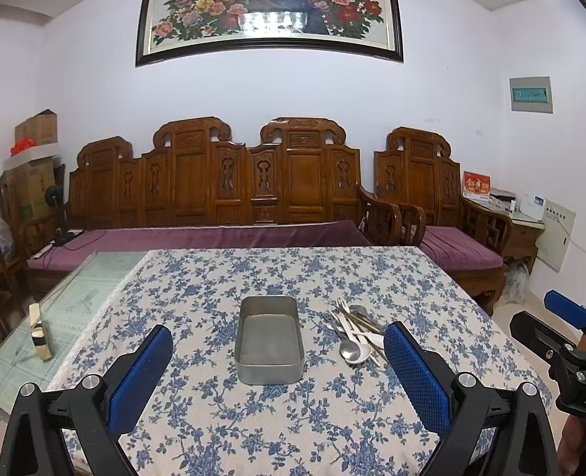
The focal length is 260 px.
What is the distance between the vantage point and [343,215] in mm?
1596

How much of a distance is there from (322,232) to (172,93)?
1.31 metres

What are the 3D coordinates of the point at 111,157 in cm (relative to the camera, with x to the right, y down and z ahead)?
(-125.0, -58.2, 143.9)

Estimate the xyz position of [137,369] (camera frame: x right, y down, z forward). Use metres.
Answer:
(-0.056, 0.047, 0.074)

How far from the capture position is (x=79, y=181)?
1429mm

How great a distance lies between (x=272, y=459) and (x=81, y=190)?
2041 millimetres

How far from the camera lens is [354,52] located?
1356mm

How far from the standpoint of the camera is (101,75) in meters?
1.25

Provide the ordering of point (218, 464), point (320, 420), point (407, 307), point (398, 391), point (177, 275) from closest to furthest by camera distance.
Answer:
1. point (218, 464)
2. point (320, 420)
3. point (398, 391)
4. point (407, 307)
5. point (177, 275)

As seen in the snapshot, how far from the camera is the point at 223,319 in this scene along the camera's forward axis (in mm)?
576

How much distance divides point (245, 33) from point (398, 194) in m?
1.45

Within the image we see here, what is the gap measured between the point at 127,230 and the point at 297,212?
3.627 ft

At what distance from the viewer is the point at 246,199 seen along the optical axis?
1.55 meters

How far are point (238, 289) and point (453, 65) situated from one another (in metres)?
2.12

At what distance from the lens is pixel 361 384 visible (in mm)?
408

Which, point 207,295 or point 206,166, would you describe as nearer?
point 207,295

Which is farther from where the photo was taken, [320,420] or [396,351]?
[320,420]

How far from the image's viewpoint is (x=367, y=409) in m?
0.36

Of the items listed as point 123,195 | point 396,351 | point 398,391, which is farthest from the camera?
point 123,195

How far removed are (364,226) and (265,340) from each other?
108.6cm

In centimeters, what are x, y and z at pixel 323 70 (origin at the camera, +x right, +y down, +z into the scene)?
(20.6, -106.6, 141.1)

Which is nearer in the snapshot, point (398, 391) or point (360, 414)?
point (360, 414)

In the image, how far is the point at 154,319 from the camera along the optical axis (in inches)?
21.65
